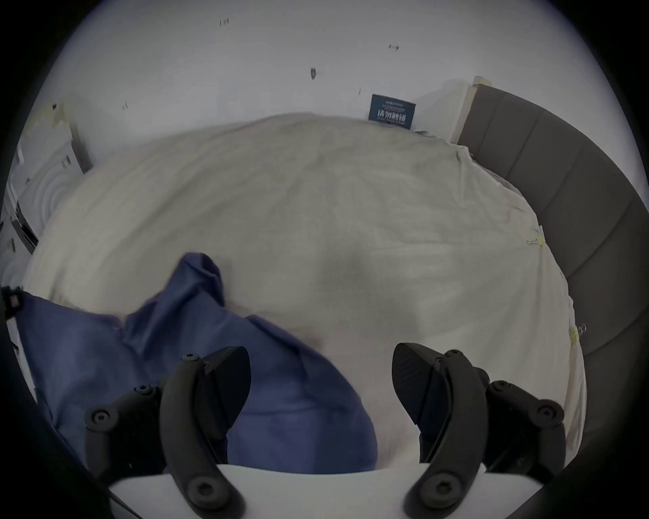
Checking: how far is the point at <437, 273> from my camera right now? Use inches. 7.4 inches.
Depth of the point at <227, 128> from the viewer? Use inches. 19.5 inches.
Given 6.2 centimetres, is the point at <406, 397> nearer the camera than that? Nope.
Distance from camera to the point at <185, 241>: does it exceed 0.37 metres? Nope.
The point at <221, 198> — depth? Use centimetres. 24.9 centimetres.
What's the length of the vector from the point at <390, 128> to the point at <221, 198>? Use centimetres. 58.0 centimetres.
